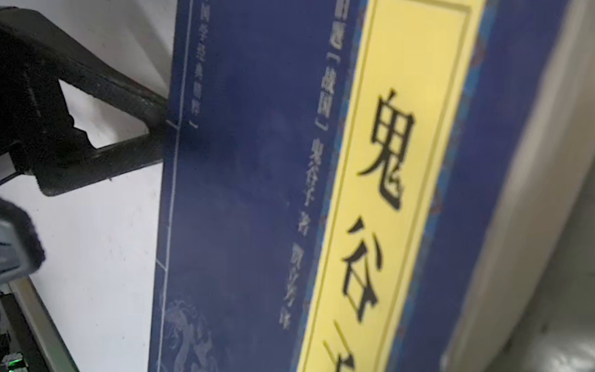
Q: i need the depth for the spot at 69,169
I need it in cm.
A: 18.9 centimetres
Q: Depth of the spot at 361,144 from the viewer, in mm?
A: 83 millimetres
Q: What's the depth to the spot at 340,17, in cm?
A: 8.6 centimetres
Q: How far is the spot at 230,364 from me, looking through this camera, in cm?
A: 13.6 centimetres
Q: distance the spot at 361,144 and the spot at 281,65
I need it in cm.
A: 3.2 centimetres
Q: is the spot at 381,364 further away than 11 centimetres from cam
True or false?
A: false
